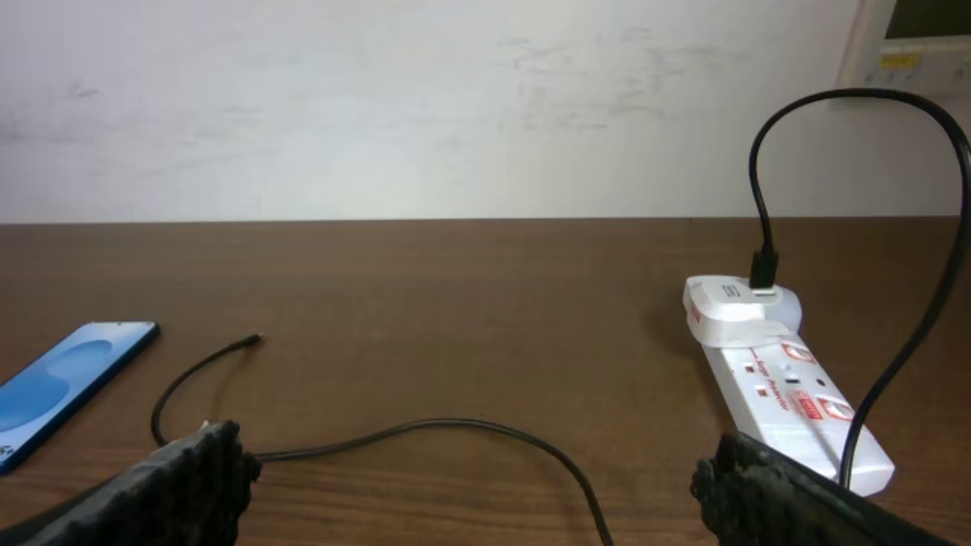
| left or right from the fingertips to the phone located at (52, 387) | left |
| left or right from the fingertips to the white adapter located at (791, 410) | right |
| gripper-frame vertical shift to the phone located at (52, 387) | down by 16cm |
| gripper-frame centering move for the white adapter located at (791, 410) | right by 18cm, down by 12cm |
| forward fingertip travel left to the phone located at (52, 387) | 23cm |
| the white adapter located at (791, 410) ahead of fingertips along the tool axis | 16cm |
